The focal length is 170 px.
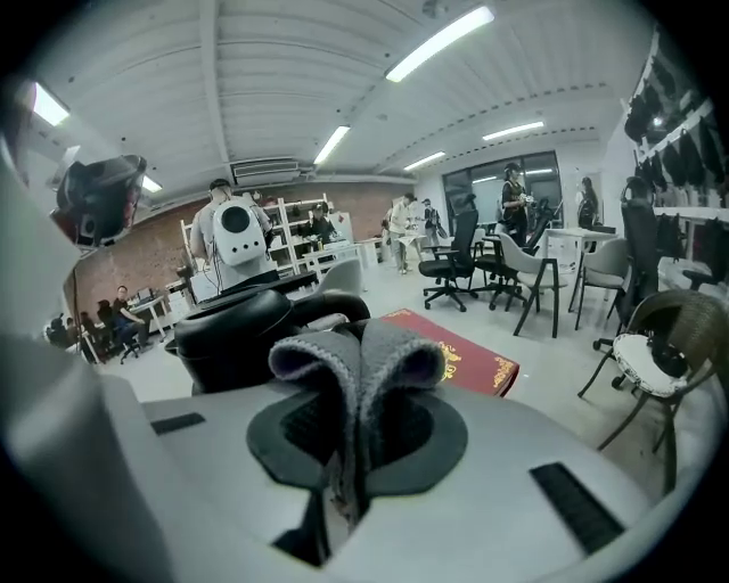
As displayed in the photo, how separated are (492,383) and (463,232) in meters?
1.896

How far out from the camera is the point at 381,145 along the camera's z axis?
3.255 meters

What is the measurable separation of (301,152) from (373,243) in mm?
2793

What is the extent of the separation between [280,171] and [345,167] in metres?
1.931

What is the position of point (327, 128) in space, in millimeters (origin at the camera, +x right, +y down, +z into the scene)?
(-620, -2717, 2316)

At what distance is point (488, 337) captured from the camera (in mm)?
1172

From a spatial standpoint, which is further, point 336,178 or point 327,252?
point 336,178

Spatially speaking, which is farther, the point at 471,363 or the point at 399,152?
the point at 399,152

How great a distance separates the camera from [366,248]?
4467 millimetres

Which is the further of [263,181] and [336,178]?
[336,178]

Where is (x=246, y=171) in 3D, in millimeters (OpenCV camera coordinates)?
(-2294, -2235, 2614)

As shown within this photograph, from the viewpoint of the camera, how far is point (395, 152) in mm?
3669

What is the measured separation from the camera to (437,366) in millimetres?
72

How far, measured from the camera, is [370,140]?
300.5 centimetres

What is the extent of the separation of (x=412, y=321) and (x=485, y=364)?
18.0cm

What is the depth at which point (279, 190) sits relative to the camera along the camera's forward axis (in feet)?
11.992

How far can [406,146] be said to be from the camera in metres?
3.406
